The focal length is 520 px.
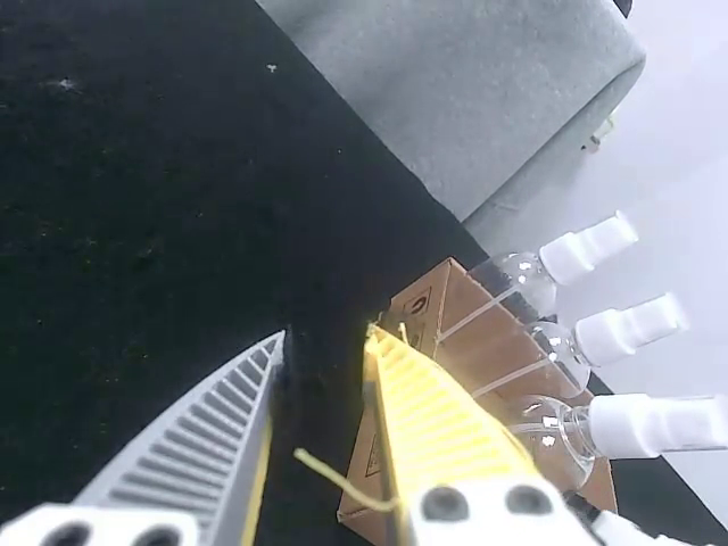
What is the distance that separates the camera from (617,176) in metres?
1.609

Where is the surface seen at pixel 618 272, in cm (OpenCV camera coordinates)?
(72.4, 1.0, 140.3)

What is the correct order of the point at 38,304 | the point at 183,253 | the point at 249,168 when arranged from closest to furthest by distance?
the point at 38,304, the point at 183,253, the point at 249,168

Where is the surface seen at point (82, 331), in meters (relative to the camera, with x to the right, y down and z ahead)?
(-0.102, 0.024, 0.197)

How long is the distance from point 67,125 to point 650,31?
190.8 cm

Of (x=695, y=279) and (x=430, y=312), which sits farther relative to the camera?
(x=695, y=279)

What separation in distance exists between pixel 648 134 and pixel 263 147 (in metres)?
1.611

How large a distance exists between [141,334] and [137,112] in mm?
128

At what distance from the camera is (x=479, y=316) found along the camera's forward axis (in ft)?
0.992

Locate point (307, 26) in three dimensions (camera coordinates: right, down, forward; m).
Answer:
(-0.051, -0.286, 0.611)

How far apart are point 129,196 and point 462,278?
187 millimetres

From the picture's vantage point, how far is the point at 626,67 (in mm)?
584

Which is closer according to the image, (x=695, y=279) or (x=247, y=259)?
(x=247, y=259)

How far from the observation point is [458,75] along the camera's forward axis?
1.939 feet

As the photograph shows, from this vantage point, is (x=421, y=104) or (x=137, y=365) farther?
(x=421, y=104)

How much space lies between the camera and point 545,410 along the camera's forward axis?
24.1cm

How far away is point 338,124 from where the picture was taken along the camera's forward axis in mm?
414

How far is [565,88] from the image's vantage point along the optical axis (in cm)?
59.2

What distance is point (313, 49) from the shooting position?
0.623 meters

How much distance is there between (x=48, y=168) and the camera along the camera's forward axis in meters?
0.222

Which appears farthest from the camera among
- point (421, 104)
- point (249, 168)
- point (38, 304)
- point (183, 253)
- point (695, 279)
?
point (695, 279)

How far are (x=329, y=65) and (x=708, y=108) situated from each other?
4.342 feet

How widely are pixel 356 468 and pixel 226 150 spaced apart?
7.54 inches
